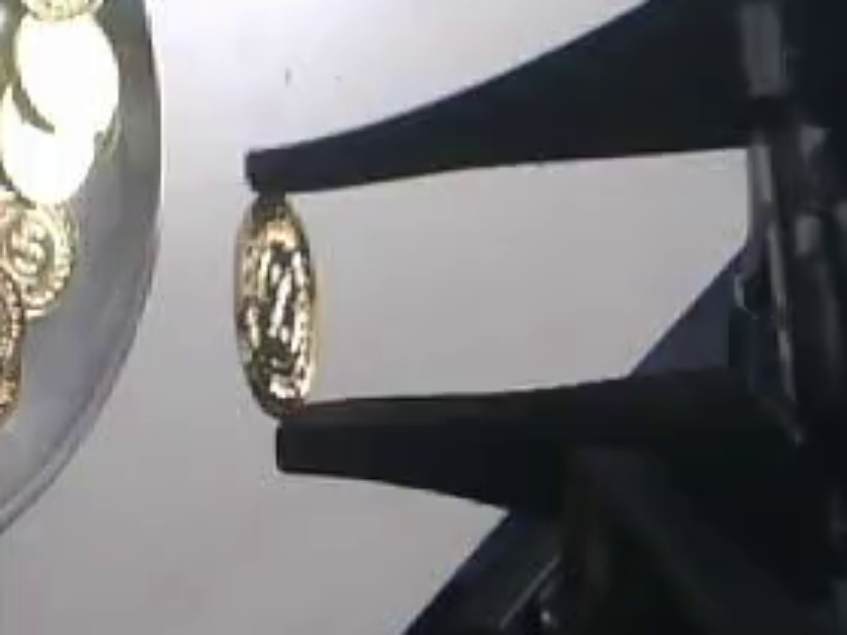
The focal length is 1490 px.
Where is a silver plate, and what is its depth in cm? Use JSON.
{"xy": [74, 356], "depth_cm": 37.4}
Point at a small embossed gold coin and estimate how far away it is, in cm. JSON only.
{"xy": [274, 296], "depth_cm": 23.8}
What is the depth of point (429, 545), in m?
0.545
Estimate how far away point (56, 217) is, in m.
0.376
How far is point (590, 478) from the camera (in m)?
0.111
